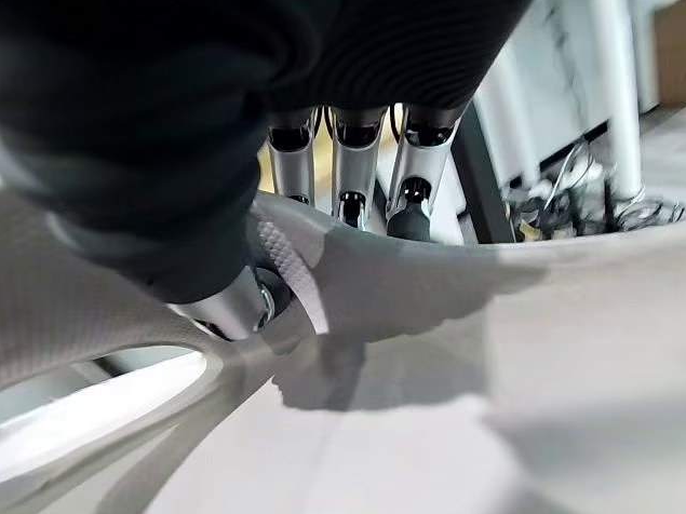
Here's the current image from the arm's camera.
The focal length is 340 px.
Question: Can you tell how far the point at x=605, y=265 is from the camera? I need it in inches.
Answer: It's roughly 4.2 inches from the lens.

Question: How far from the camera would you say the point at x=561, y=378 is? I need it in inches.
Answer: 3.6 inches, roughly.

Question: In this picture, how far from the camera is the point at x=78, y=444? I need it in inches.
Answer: 4.1 inches.

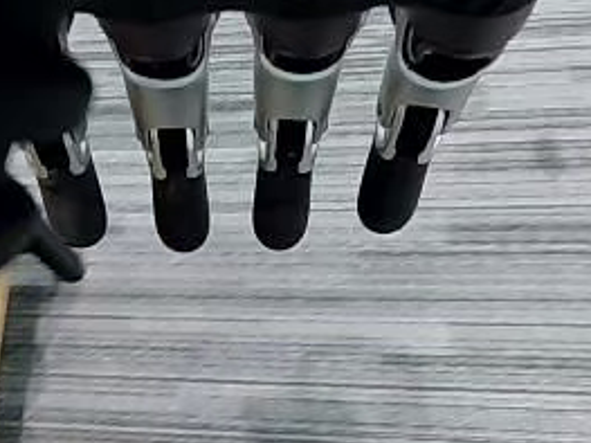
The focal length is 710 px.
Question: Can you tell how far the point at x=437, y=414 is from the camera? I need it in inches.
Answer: It's roughly 22.6 inches from the lens.

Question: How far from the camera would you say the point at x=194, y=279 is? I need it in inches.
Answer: 25.1 inches, roughly.

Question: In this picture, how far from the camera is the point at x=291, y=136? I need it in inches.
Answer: 6.5 inches.

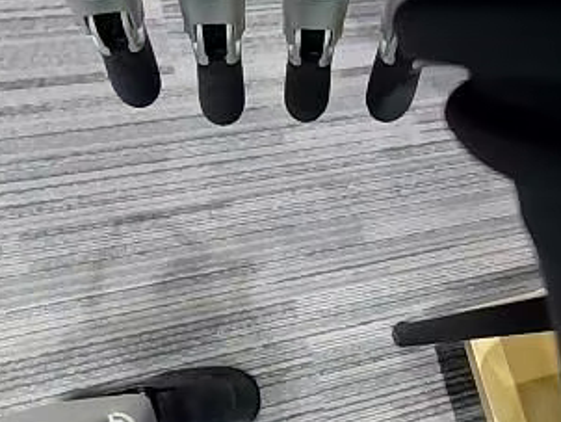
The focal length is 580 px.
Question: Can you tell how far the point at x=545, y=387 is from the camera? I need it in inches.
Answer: It's roughly 20.1 inches from the lens.

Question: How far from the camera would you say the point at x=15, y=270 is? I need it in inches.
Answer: 20.8 inches, roughly.

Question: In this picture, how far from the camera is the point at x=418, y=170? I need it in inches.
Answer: 25.5 inches.

